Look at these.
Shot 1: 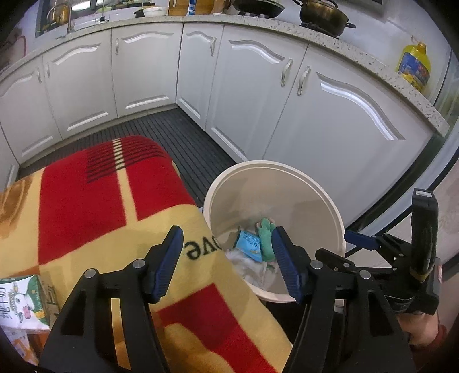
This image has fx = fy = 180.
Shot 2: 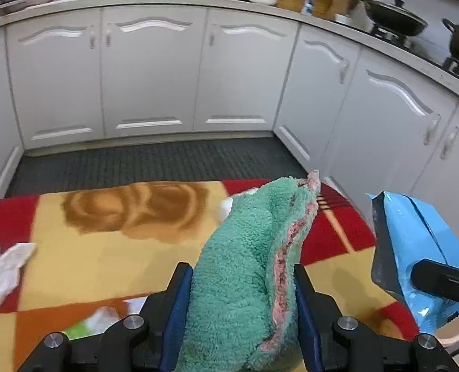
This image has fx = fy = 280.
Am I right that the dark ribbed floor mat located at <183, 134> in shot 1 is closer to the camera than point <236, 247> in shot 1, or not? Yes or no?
no
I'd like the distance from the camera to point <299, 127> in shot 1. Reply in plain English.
The z-distance from the camera to point <299, 127> in shot 1 is 53.7cm.
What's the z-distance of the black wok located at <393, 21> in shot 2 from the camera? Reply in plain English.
Looking through the camera, the black wok located at <393, 21> in shot 2 is about 88.4cm away.
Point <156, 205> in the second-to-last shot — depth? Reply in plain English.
Point <156, 205> in the second-to-last shot has a depth from the camera of 16.9cm.
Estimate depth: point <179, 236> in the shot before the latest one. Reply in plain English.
The distance from the camera to point <179, 236> in the shot before the latest one is 10.8cm.
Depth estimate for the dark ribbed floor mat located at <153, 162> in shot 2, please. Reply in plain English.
From where the picture was taken, the dark ribbed floor mat located at <153, 162> in shot 2 is about 126.2cm away.
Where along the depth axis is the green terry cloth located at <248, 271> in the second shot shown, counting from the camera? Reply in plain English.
The distance between the lens and the green terry cloth located at <248, 271> in the second shot shown is 10.2cm.
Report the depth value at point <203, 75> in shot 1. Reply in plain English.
Relative to the camera, point <203, 75> in shot 1 sits at a depth of 84.0cm.
